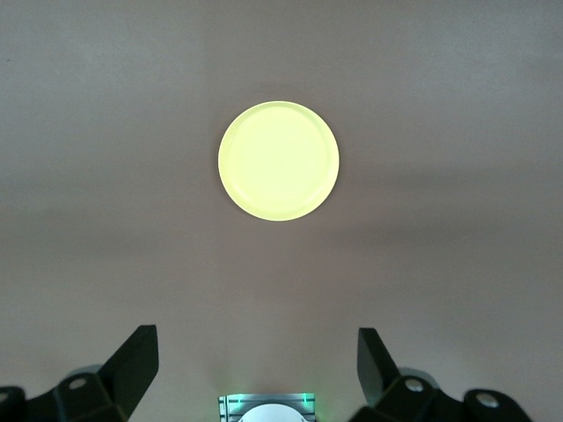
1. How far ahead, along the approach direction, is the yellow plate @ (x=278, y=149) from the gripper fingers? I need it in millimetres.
384 mm.
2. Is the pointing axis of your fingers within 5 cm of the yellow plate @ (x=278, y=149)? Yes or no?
No.
